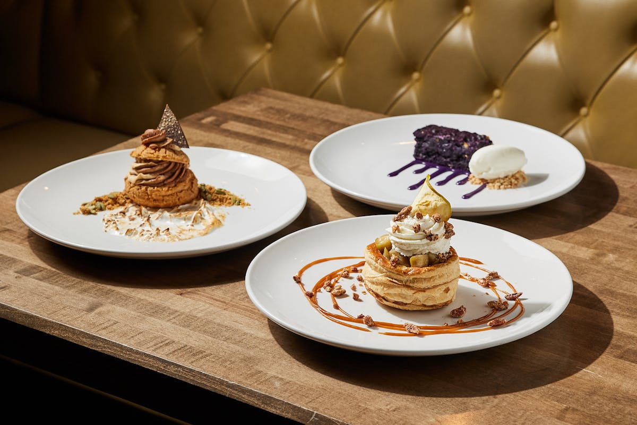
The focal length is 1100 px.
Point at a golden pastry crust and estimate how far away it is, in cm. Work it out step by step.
Position in the image: (411, 282)
Opposite edges: (362, 274), (456, 287)
Size in pixels = √((456 − 362)² + (287 − 274)²) = 95 px
True size ≈ 7.7 cm
Depth = focal length × true size / size in pixels = 1100 × 7.7 / 95 = 89.2 cm
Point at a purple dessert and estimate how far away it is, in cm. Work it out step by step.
Position in the image: (447, 146)
Opposite edges: (416, 144), (491, 144)
Size in pixels = 491 − 416 = 75 px
True size ≈ 8.5 cm
Depth = focal length × true size / size in pixels = 1100 × 8.5 / 75 = 124.7 cm
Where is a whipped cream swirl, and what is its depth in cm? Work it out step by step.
Position in the image: (418, 234)
Opposite edges: (386, 230), (449, 239)
Size in pixels = √((449 − 386)² + (239 − 230)²) = 64 px
True size ≈ 5.2 cm
Depth = focal length × true size / size in pixels = 1100 × 5.2 / 64 = 89.4 cm
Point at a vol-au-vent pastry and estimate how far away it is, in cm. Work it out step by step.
Position in the image: (414, 256)
Opposite edges: (399, 307), (429, 176)
Size in pixels = √((429 − 399)² + (307 − 176)²) = 134 px
True size ≈ 11.0 cm
Depth = focal length × true size / size in pixels = 1100 × 11.0 / 134 = 90.3 cm
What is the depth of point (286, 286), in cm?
92.2
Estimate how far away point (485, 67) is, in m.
1.628
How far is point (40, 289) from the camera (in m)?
0.937
